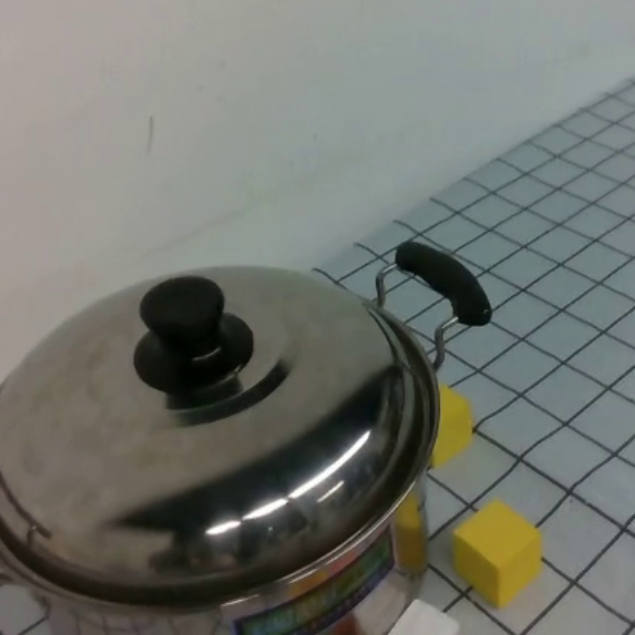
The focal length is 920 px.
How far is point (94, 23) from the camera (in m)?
0.563
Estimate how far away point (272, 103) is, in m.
0.686
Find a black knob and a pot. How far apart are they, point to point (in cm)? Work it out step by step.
Black knob: at (181, 309), depth ~ 41.4 cm
Pot: at (201, 462), depth ~ 40.1 cm
Gap across the image ~ 6.7 cm
Depth gap = 41.4 - 40.1 = 1.3 cm
Distance = sqrt(gap across the image**2 + depth gap**2) = sqrt(6.7**2 + 1.3**2) = 6.8 cm
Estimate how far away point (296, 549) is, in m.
0.389
